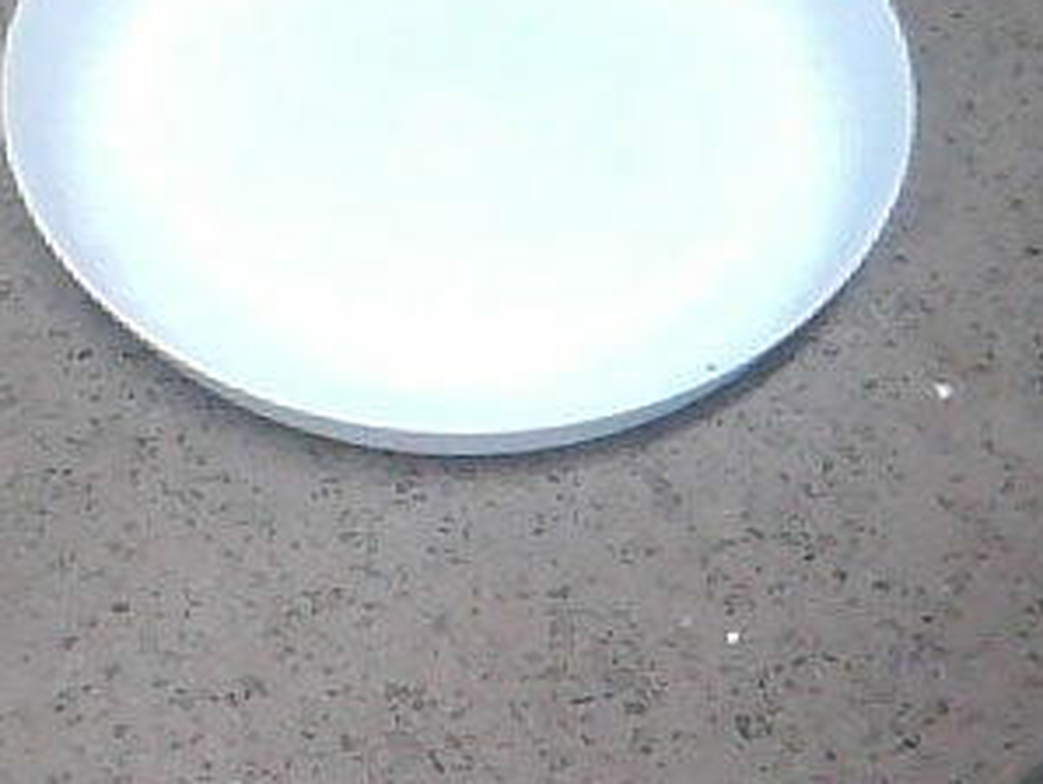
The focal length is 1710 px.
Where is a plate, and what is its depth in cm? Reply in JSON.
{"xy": [453, 131], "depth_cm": 36.6}
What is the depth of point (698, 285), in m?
0.34
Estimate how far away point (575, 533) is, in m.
0.32
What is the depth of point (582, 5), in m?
0.38
